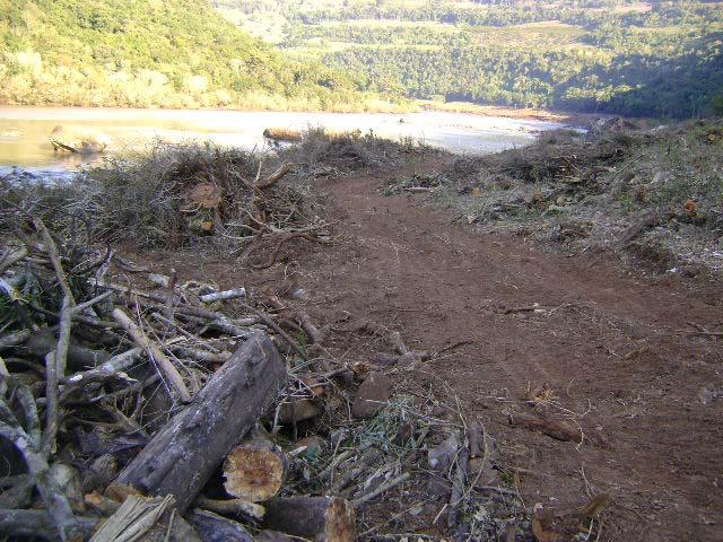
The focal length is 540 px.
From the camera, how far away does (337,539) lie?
2.18m

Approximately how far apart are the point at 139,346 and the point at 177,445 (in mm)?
878

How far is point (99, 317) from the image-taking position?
3186mm

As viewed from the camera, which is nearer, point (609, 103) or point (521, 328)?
point (521, 328)

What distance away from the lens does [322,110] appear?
192 ft

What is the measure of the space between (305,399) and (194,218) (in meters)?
5.19

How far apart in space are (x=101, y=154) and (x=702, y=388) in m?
20.5

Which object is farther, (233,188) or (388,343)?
(233,188)

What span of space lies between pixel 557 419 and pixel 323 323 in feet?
7.24

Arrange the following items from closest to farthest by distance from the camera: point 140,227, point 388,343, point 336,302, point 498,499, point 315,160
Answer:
1. point 498,499
2. point 388,343
3. point 336,302
4. point 140,227
5. point 315,160

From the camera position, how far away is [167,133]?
1086 inches

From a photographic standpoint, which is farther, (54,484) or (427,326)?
(427,326)

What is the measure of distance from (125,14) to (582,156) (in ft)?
164

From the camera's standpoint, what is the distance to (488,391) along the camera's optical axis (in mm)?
3744

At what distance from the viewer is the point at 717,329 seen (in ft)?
15.3

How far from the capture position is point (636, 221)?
7496 millimetres

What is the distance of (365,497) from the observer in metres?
2.57

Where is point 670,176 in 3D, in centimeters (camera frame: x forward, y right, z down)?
(845, 483, -147)

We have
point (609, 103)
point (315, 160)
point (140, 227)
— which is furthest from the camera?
point (609, 103)

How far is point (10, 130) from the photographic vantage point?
25.7 m

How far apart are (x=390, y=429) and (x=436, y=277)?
147 inches

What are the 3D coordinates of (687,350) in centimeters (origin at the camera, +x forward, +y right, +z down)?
(425, 256, 63)

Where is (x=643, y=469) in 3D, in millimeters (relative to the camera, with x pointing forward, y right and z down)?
(2893, 1508, 1061)
